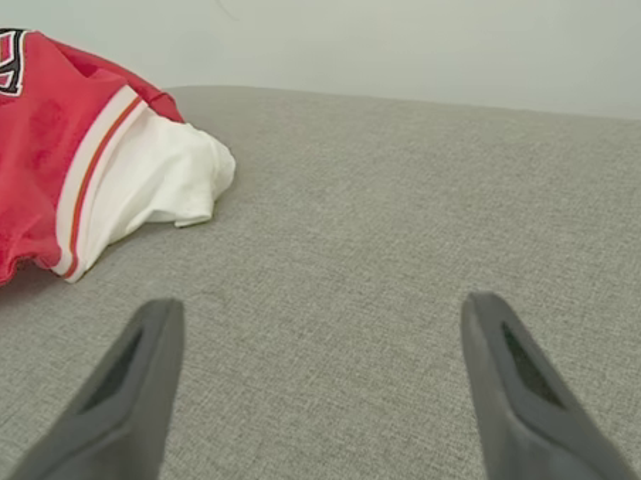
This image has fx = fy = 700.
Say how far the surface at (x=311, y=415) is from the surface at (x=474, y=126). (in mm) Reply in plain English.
Estimated: 251mm.
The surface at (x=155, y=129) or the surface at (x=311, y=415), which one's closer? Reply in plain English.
The surface at (x=311, y=415) is nearer.
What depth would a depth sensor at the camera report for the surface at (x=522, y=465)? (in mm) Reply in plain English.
It's about 81mm away.
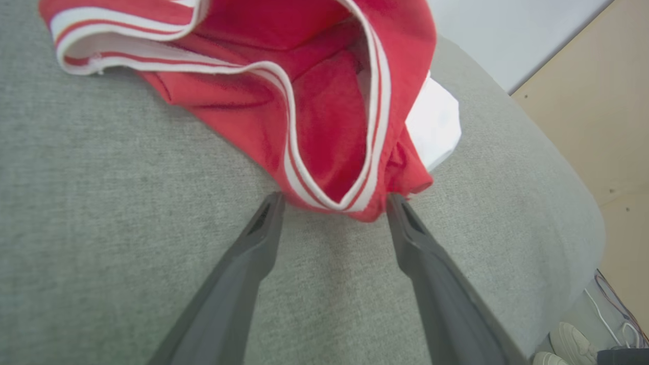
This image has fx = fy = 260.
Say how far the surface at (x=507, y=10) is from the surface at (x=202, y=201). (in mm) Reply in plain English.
Estimated: 1031mm.
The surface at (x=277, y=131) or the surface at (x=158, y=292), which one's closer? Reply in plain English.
The surface at (x=158, y=292) is nearer.
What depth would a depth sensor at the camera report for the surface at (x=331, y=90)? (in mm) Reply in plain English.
It's about 131mm away.
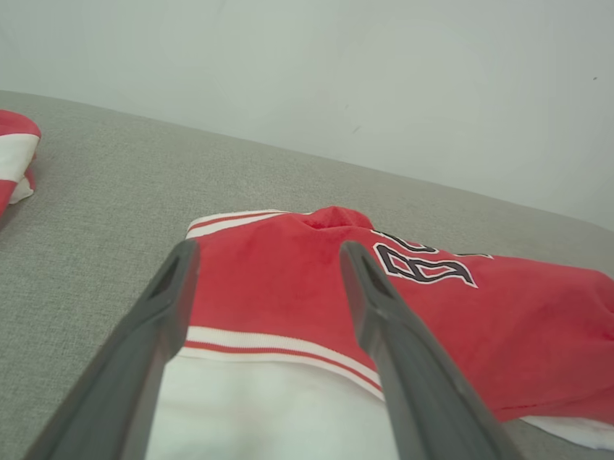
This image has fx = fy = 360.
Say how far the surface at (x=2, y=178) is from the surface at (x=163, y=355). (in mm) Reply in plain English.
Estimated: 204mm.
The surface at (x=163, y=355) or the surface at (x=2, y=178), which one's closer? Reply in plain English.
The surface at (x=163, y=355) is nearer.
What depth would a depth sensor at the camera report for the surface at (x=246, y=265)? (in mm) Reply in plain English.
It's about 206mm away.
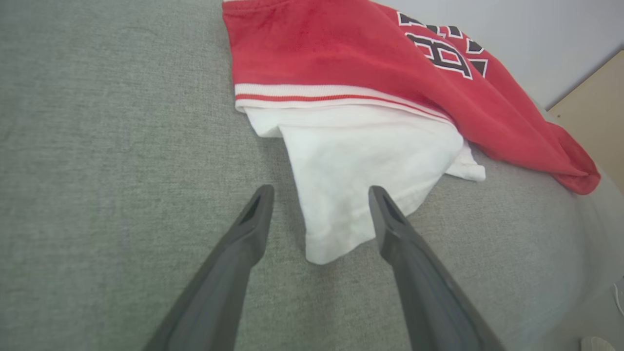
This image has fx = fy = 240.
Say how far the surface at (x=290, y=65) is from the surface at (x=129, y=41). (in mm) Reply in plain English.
Estimated: 102mm.
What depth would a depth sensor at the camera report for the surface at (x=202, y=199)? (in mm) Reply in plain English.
It's about 114mm away.
